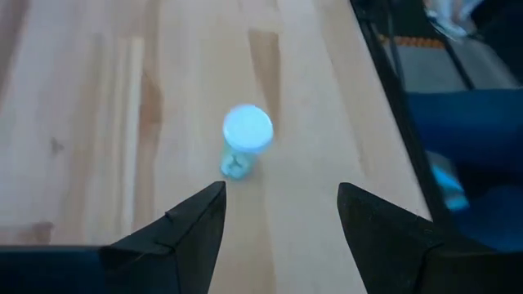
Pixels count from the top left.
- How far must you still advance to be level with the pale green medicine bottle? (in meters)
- 0.046 m
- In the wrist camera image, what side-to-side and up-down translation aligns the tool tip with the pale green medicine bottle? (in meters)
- left: 0.019 m and up: 0.018 m
